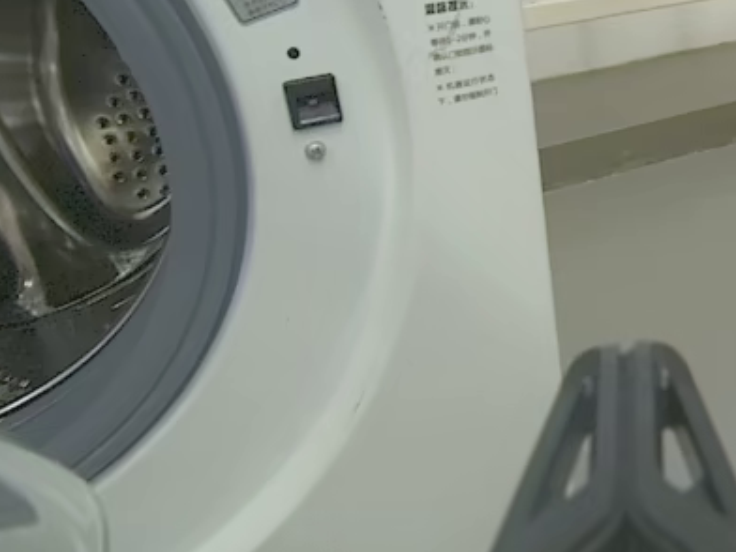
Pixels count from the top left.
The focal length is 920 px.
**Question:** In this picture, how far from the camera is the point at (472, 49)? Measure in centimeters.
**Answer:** 39.5 cm.

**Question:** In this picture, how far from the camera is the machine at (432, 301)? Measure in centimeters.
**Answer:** 45.1 cm.

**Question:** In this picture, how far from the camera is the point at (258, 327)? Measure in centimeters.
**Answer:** 45.3 cm.

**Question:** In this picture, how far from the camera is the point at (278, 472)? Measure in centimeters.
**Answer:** 49.0 cm.

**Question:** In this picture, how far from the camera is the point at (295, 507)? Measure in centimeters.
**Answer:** 48.4 cm.

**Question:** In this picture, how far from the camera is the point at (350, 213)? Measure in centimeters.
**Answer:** 43.5 cm.

